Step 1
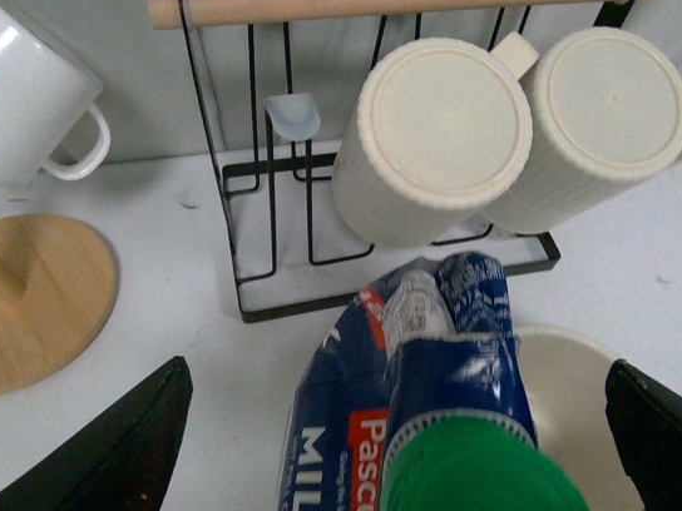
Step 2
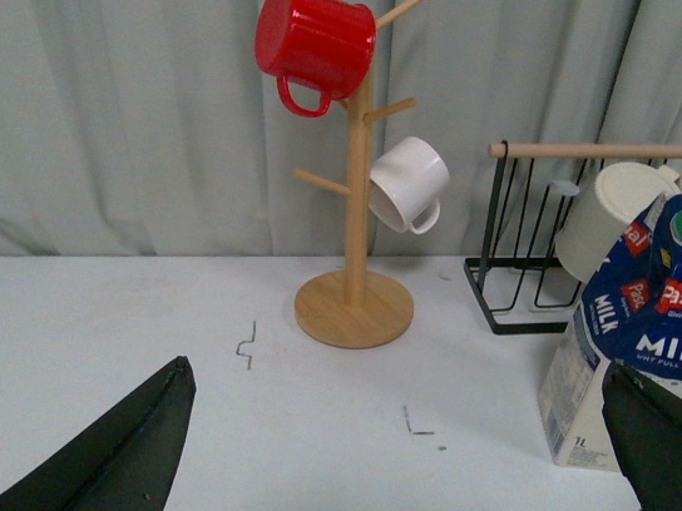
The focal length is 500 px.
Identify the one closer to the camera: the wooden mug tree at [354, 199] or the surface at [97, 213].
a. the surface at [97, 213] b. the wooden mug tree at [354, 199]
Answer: b
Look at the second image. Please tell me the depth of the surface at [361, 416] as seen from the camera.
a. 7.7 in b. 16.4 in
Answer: b
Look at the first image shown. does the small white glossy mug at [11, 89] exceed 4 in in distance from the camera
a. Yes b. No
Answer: a
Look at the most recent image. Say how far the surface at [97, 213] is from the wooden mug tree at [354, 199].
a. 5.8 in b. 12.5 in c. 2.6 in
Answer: b
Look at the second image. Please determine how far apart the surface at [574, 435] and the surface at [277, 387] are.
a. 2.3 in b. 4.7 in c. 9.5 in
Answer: c
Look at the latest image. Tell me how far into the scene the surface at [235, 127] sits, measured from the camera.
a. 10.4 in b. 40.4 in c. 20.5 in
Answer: c
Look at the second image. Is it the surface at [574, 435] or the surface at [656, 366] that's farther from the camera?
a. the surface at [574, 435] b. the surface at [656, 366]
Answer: a
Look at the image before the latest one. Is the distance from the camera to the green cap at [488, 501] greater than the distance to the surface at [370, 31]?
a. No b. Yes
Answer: a
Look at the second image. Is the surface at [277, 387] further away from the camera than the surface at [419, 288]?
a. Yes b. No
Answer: b
